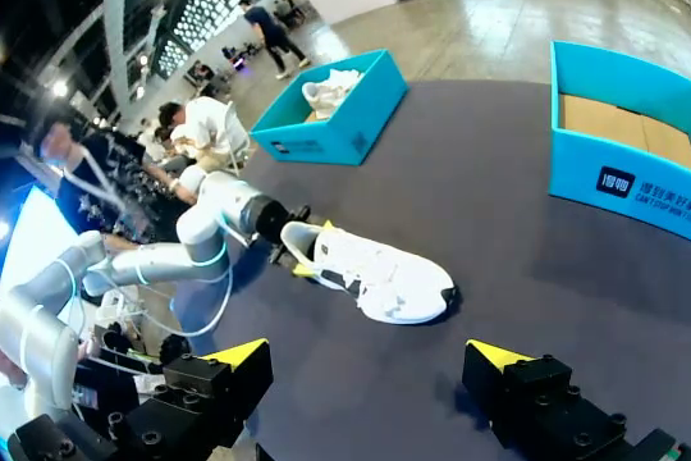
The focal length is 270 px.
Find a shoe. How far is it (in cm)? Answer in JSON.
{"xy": [397, 287], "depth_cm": 35.6}
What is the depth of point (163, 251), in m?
0.510
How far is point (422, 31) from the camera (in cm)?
249.1
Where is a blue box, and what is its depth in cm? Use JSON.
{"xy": [341, 140], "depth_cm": 53.8}
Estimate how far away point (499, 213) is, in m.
0.398
